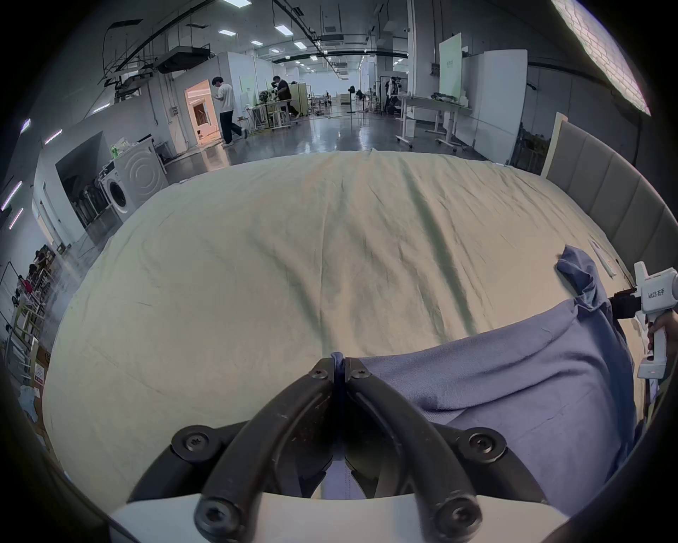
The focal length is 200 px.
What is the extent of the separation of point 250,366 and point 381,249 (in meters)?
0.214

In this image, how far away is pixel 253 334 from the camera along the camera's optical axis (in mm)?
196

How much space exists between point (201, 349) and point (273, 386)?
0.100 meters

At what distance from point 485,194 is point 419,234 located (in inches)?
11.48

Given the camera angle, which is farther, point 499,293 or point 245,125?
point 245,125

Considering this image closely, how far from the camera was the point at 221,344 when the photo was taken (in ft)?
0.619

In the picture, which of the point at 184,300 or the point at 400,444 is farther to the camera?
the point at 184,300

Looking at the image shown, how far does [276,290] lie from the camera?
234 millimetres

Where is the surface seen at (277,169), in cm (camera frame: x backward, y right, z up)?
(-52.7, -18.3, 30.2)

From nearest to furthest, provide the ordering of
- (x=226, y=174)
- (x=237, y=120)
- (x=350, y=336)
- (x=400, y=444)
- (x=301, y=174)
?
(x=400, y=444), (x=350, y=336), (x=301, y=174), (x=226, y=174), (x=237, y=120)

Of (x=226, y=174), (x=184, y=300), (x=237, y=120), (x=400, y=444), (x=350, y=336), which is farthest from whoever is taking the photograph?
(x=237, y=120)

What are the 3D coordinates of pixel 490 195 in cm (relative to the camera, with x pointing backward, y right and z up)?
(-39.0, 38.0, 19.4)

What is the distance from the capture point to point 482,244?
0.272 m

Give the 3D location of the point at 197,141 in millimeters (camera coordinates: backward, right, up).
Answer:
(-4515, -4589, 4223)

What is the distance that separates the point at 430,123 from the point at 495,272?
549.6 cm

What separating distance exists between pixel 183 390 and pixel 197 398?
24mm

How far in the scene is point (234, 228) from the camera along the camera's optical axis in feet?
1.094

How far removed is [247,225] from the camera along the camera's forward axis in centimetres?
33.5

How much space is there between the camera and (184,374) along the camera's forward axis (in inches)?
6.40

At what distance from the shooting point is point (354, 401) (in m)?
0.075

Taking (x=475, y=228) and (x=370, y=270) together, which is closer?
(x=370, y=270)

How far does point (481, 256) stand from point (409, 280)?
0.136 meters

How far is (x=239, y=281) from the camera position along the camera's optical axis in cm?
24.6
